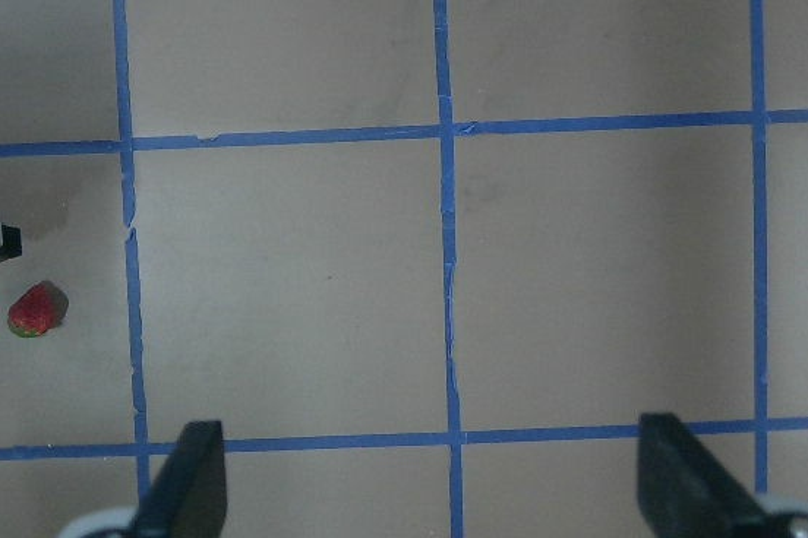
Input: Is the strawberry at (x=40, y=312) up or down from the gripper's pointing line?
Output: down
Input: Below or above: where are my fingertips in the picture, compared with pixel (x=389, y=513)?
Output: above
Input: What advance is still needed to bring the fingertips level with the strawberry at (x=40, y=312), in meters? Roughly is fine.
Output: 0.33 m
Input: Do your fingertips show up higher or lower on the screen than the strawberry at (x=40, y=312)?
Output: lower
